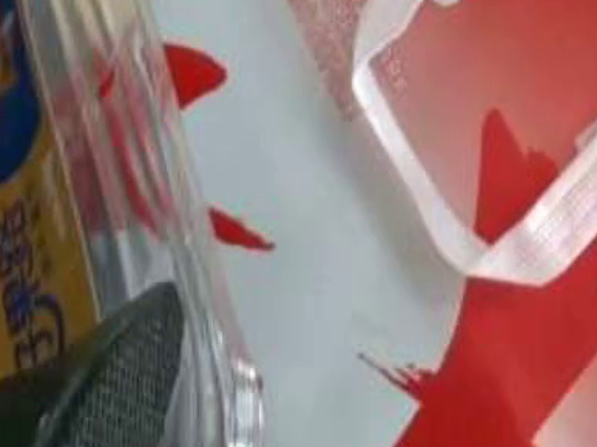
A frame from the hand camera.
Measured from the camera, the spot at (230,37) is 38.2 cm away.
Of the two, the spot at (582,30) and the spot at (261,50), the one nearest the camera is the spot at (582,30).
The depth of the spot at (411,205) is 32.6 cm.
